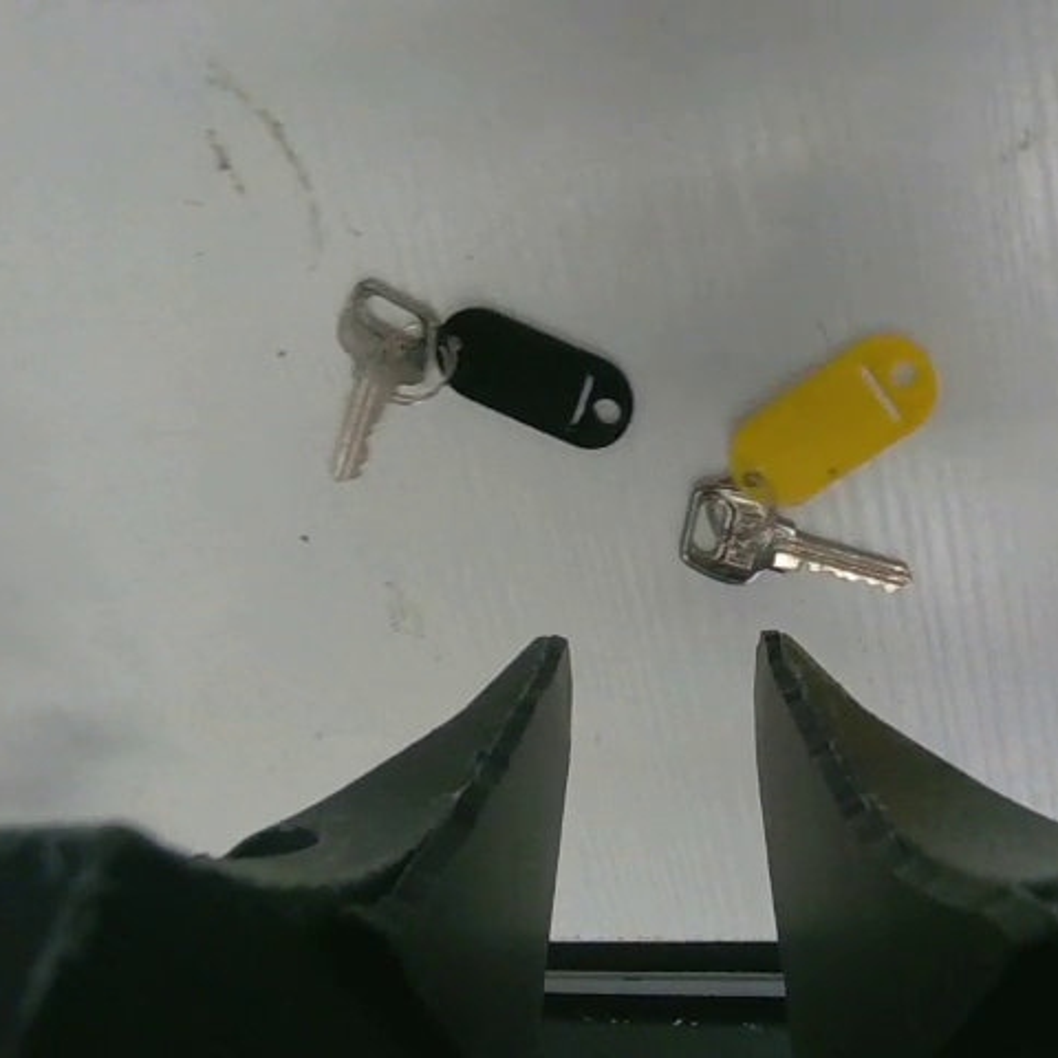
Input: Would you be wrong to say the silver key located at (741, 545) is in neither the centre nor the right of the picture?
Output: yes
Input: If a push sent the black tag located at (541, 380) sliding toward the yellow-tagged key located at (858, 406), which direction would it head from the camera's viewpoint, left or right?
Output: right
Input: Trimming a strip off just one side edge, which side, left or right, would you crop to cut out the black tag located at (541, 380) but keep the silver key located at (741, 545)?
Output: left
